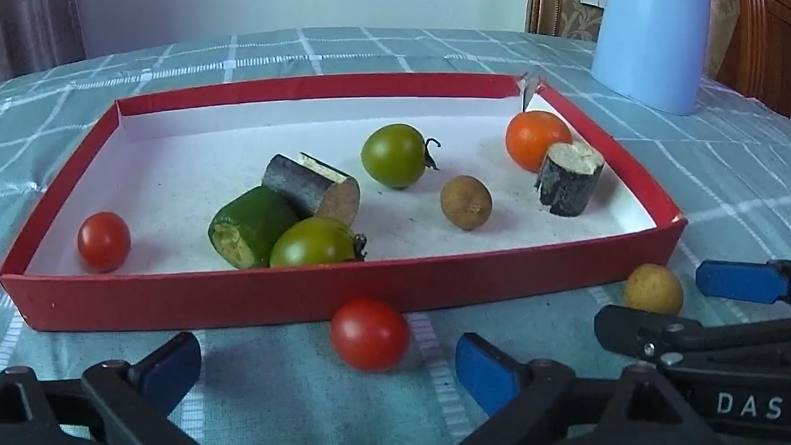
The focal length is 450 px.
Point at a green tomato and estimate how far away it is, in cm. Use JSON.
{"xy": [396, 157], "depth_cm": 22.8}
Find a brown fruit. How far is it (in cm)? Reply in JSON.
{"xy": [466, 203], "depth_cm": 20.3}
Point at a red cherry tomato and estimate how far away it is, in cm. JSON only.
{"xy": [370, 335], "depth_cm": 14.5}
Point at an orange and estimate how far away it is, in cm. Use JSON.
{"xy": [532, 133], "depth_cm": 24.4}
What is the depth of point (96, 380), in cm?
8.4
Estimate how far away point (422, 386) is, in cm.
14.7
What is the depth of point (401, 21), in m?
1.003
